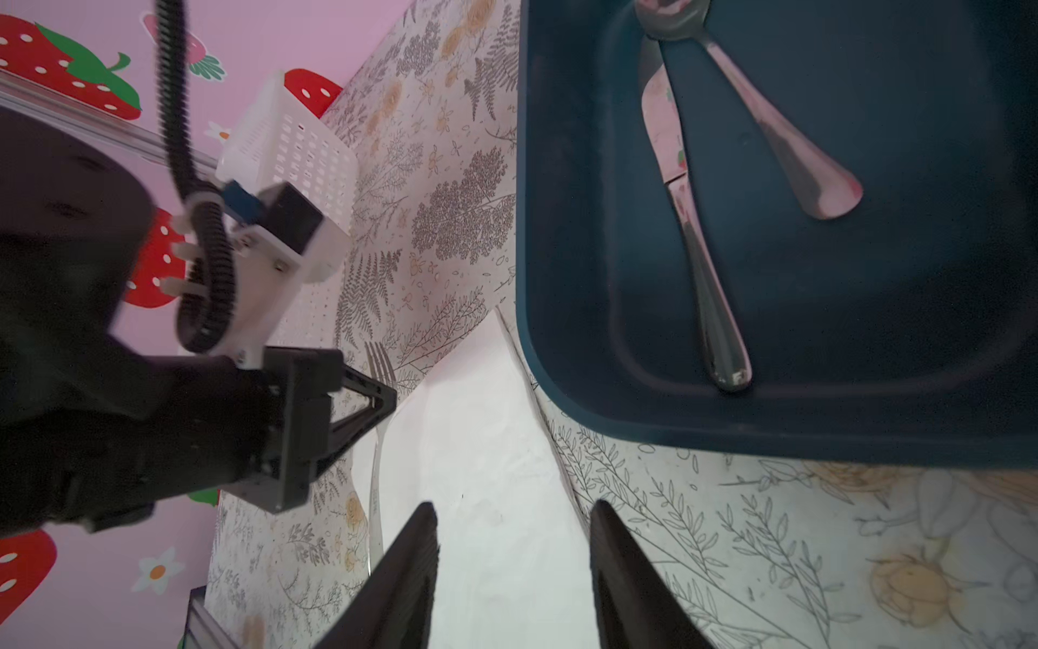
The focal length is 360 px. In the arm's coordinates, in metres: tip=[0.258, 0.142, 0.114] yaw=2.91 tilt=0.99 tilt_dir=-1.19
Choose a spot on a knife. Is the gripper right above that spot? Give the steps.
Knife: pixel (726, 357)
Spot straight below the gripper: (655, 482)
Error right in the picture ~ 0.039 m
Error up in the picture ~ 0.049 m
Picture right, in the arm's axes = (cos(yaw), sin(yaw)) = (cos(2.91), sin(2.91)) = (-0.973, 0.230)
Picture up, in the arm's axes = (-sin(yaw), cos(yaw)) = (-0.230, -0.973)
Move = error right * picture right + error up * picture up = 0.039 * (-0.973, 0.230) + 0.049 * (-0.230, -0.973) = (-0.049, -0.039) m
New position = tip + move = (0.258, 0.142) + (-0.049, -0.039) = (0.209, 0.103) m
Length of the move = sqrt((-0.049)**2 + (-0.039)**2) = 0.063 m
Lined up (within 0.02 m)? 0.063 >= 0.02, so no
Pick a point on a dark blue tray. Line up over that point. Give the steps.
Dark blue tray: pixel (884, 303)
Spot straight below the gripper: (655, 482)
Error right in the picture ~ 0.089 m
Error up in the picture ~ 0.061 m
Picture right, in the arm's axes = (cos(yaw), sin(yaw)) = (cos(2.91), sin(2.91)) = (-0.973, 0.230)
Picture up, in the arm's axes = (-sin(yaw), cos(yaw)) = (-0.230, -0.973)
Move = error right * picture right + error up * picture up = 0.089 * (-0.973, 0.230) + 0.061 * (-0.230, -0.973) = (-0.101, -0.039) m
New position = tip + move = (0.258, 0.142) + (-0.101, -0.039) = (0.157, 0.103) m
Length of the move = sqrt((-0.101)**2 + (-0.039)**2) = 0.108 m
Lined up before the move (within 0.02 m)? 0.108 >= 0.02, so no
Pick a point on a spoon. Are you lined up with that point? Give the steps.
Spoon: pixel (827, 187)
Spot straight below the gripper: (655, 482)
Error right in the picture ~ 0.083 m
Error up in the picture ~ 0.107 m
Picture right, in the arm's axes = (cos(yaw), sin(yaw)) = (cos(2.91), sin(2.91)) = (-0.973, 0.230)
Picture up, in the arm's axes = (-sin(yaw), cos(yaw)) = (-0.230, -0.973)
Move = error right * picture right + error up * picture up = 0.083 * (-0.973, 0.230) + 0.107 * (-0.230, -0.973) = (-0.105, -0.085) m
New position = tip + move = (0.258, 0.142) + (-0.105, -0.085) = (0.153, 0.057) m
Length of the move = sqrt((-0.105)**2 + (-0.085)**2) = 0.135 m
Lined up (within 0.02 m)? 0.135 >= 0.02, so no
